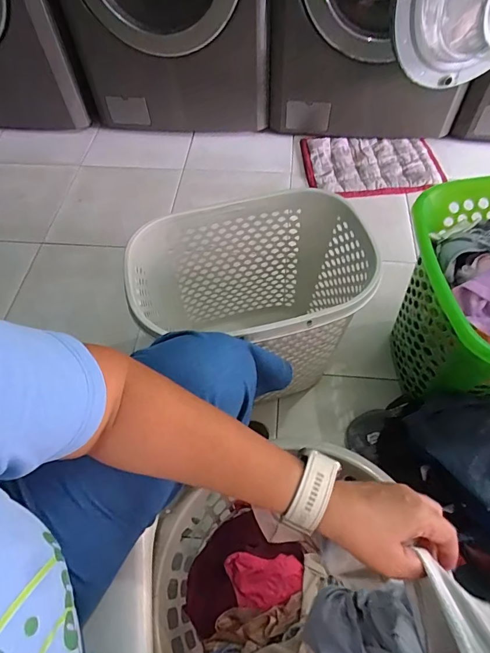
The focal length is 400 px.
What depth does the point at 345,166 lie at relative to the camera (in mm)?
1451

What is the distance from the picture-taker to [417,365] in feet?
2.85

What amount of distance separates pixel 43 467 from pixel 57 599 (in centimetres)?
14.2

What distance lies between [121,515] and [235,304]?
720 mm

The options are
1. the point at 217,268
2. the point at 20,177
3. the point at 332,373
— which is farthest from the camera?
the point at 20,177

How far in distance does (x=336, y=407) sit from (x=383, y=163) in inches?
37.38

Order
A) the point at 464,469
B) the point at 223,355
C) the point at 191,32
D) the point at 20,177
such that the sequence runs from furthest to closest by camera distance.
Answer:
the point at 20,177
the point at 191,32
the point at 464,469
the point at 223,355

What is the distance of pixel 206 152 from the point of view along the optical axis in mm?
1553

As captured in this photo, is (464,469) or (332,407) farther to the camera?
(332,407)

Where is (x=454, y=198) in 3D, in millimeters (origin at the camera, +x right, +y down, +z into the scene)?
(404, -246, 776)

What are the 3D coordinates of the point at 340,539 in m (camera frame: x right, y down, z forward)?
(0.080, 0.179, 0.337)

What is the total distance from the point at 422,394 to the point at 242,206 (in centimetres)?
56.1

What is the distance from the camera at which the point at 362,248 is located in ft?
2.54

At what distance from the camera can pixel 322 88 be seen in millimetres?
1442

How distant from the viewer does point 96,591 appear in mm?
416

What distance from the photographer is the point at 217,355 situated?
0.44 m

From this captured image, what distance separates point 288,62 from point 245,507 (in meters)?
1.41

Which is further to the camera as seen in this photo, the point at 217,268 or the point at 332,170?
the point at 332,170

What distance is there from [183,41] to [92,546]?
1.47 m

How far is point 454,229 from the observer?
81.8cm

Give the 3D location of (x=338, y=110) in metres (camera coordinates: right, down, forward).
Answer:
(0.360, -0.831, 1.551)

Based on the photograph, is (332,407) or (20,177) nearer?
(332,407)

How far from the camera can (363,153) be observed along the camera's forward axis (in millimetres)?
1480
